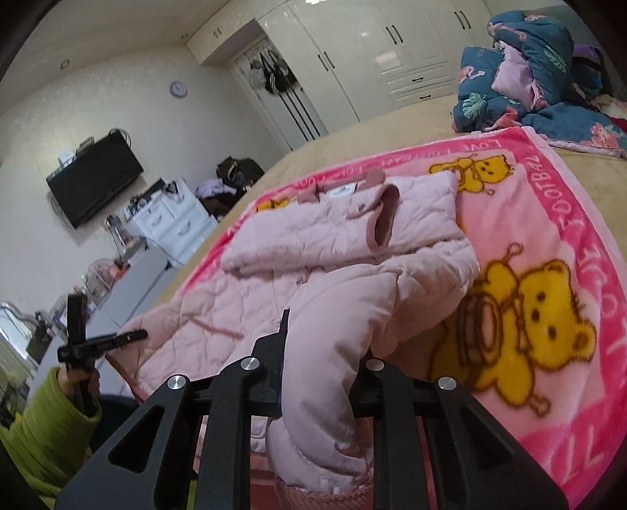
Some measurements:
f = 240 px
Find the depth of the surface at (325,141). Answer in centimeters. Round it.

149 cm.

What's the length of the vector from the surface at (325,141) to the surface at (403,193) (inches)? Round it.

51 in.

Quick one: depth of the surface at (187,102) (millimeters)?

2064 mm.

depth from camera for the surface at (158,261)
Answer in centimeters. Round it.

138 cm.

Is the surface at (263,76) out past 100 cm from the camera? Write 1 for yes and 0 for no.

1

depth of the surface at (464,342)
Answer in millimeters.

212 mm.

